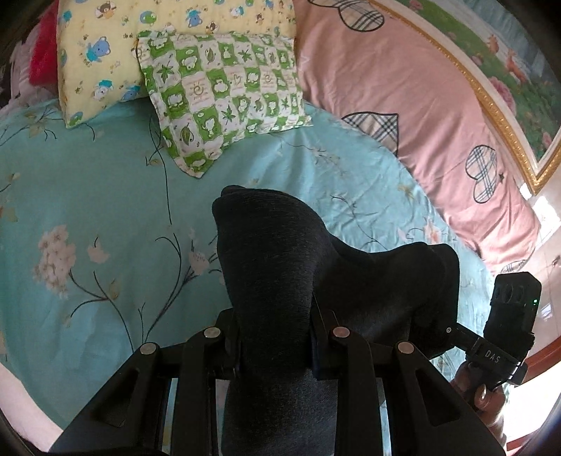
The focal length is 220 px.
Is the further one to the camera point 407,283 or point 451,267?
point 451,267

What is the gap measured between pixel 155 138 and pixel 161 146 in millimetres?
23

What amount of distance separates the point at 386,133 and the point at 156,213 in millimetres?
554

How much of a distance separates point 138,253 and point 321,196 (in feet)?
0.920

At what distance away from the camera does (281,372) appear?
77mm

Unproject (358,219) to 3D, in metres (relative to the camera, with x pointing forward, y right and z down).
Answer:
(0.357, 0.144, -0.027)

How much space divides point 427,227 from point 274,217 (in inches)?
21.20

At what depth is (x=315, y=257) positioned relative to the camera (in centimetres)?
11.6

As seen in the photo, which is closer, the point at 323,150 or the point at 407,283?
the point at 407,283

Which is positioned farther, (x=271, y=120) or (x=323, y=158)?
(x=323, y=158)

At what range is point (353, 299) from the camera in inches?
5.27

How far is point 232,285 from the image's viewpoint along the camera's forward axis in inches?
3.92

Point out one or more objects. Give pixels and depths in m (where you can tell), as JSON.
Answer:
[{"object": "yellow bear-print pillow", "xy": [105, 59]}, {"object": "turquoise floral bedsheet", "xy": [105, 196], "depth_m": 0.186}, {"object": "pink quilt", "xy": [403, 105], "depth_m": 0.394}, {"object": "dark pants", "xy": [281, 267], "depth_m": 0.098}, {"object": "green checked pillow", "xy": [221, 91], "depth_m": 0.249}]

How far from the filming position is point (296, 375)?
77mm

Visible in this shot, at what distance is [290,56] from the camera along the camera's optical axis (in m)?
0.337

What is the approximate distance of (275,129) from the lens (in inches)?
15.54

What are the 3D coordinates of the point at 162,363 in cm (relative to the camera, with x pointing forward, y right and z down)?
(6.4, -4.3, 4.9)

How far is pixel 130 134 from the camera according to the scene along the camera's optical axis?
244 millimetres
